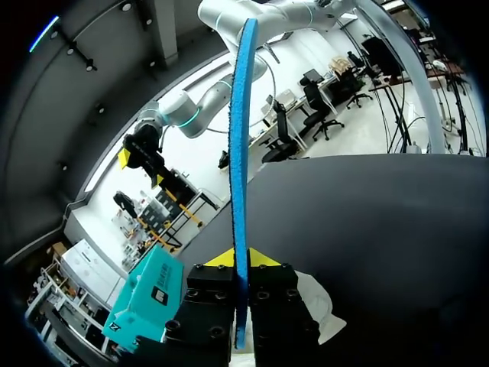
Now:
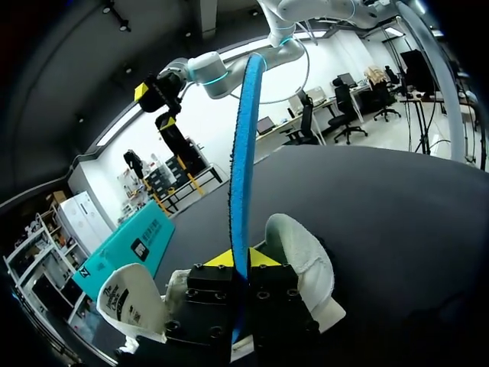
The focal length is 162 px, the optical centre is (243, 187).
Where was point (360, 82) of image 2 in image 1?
[326, 75]
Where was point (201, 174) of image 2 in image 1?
[192, 202]
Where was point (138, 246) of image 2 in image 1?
[157, 293]
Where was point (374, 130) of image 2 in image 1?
[349, 119]
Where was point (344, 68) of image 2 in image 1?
[308, 65]
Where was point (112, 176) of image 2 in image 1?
[106, 219]
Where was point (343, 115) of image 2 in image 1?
[316, 113]
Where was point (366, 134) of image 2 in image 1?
[342, 126]
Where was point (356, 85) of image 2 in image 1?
[323, 79]
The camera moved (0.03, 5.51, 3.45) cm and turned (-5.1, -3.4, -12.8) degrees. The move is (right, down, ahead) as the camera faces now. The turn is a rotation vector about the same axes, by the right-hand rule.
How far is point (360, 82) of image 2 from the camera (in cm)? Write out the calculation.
Match in image 1: (326, 75)
Lens distortion: too large to triangulate
Depth ~ 280.6 cm
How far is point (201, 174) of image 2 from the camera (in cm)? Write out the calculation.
Match in image 1: (192, 202)
Lens distortion: small
With the camera's turn undone = (192, 202) rotated by (5.1, 3.4, 12.8) degrees = (202, 177)
Disparity in y = 177 - 174 = 3 px, too small to triangulate
Depth ~ 252.0 cm
